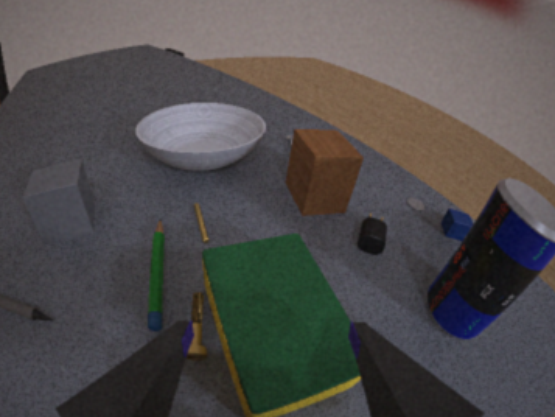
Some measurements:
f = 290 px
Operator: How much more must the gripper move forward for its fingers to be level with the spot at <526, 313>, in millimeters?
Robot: approximately 68 millimeters
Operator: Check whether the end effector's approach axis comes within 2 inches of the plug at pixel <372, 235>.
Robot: no
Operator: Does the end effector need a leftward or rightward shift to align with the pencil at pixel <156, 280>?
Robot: left
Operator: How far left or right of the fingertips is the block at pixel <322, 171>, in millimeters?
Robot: right by 45 millimeters
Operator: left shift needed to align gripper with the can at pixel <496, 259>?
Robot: no
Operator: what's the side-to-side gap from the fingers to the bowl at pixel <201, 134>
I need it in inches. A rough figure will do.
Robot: left by 4 inches
